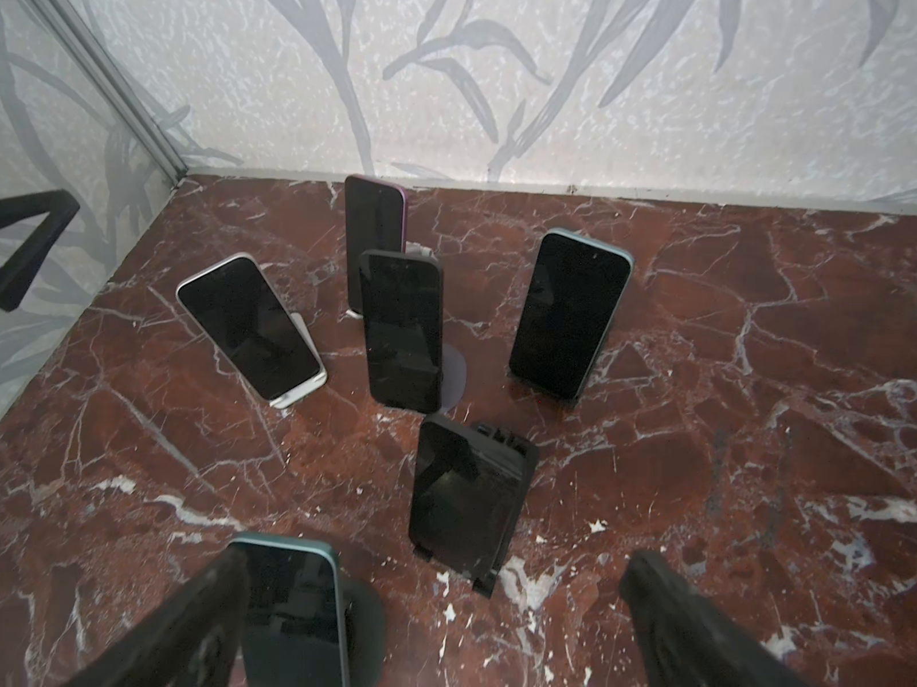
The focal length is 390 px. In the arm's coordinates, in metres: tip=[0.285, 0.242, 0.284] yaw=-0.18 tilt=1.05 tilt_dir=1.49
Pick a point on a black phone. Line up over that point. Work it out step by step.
Black phone: pixel (463, 500)
Where the gripper would land: (484, 599)
Gap right in the picture ≈ -0.005 m
Gap up in the picture ≈ 0.052 m
Picture right, in the arm's axes = (cos(yaw), sin(yaw)) = (cos(-0.18), sin(-0.18)) = (0.984, -0.179)
Picture up, in the arm's axes = (-sin(yaw), cos(yaw)) = (0.179, 0.984)
Move = gap right × picture right + gap up × picture up = -0.005 × (0.984, -0.179) + 0.052 × (0.179, 0.984) = (0.004, 0.052) m
Goal = tip + move = (0.285, 0.242) + (0.004, 0.052) = (0.289, 0.294) m
Length of the move = √(0.004² + 0.052²) = 0.052 m
Already lined up (within 0.02 m)? 0.052 ≥ 0.02, so no
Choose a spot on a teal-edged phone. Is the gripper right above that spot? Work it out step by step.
Teal-edged phone: pixel (290, 613)
Where the gripper would land: (484, 599)
Gap right in the picture ≈ -0.111 m
Gap up in the picture ≈ -0.008 m
Picture right, in the arm's axes = (cos(yaw), sin(yaw)) = (cos(-0.18), sin(-0.18)) = (0.984, -0.179)
Picture up, in the arm's axes = (-sin(yaw), cos(yaw)) = (0.179, 0.984)
Move = gap right × picture right + gap up × picture up = -0.111 × (0.984, -0.179) + (-0.008) × (0.179, 0.984) = (-0.111, 0.012) m
Goal = tip + move = (0.285, 0.242) + (-0.111, 0.012) = (0.174, 0.254) m
Length of the move = √((-0.111)² + 0.012²) = 0.112 m
Lined up (within 0.02 m)? 0.112 ≥ 0.02, so no
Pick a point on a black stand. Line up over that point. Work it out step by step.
Black stand: pixel (508, 453)
Where the gripper would land: (484, 599)
Gap right in the picture ≈ 0.027 m
Gap up in the picture ≈ 0.065 m
Picture right, in the arm's axes = (cos(yaw), sin(yaw)) = (cos(-0.18), sin(-0.18)) = (0.984, -0.179)
Picture up, in the arm's axes = (-sin(yaw), cos(yaw)) = (0.179, 0.984)
Move = gap right × picture right + gap up × picture up = 0.027 × (0.984, -0.179) + 0.065 × (0.179, 0.984) = (0.038, 0.059) m
Goal = tip + move = (0.285, 0.242) + (0.038, 0.059) = (0.323, 0.301) m
Length of the move = √(0.038² + 0.059²) = 0.070 m
Already lined up (within 0.02 m)? 0.070 ≥ 0.02, so no
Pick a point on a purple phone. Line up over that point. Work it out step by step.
Purple phone: pixel (373, 219)
Where the gripper would land: (484, 599)
Gap right in the picture ≈ -0.077 m
Gap up in the picture ≈ 0.302 m
Picture right, in the arm's axes = (cos(yaw), sin(yaw)) = (cos(-0.18), sin(-0.18)) = (0.984, -0.179)
Picture up, in the arm's axes = (-sin(yaw), cos(yaw)) = (0.179, 0.984)
Move = gap right × picture right + gap up × picture up = -0.077 × (0.984, -0.179) + 0.302 × (0.179, 0.984) = (-0.022, 0.311) m
Goal = tip + move = (0.285, 0.242) + (-0.022, 0.311) = (0.263, 0.553) m
Length of the move = √((-0.022)² + 0.311²) = 0.312 m
Already lined up (within 0.02 m)? 0.312 ≥ 0.02, so no
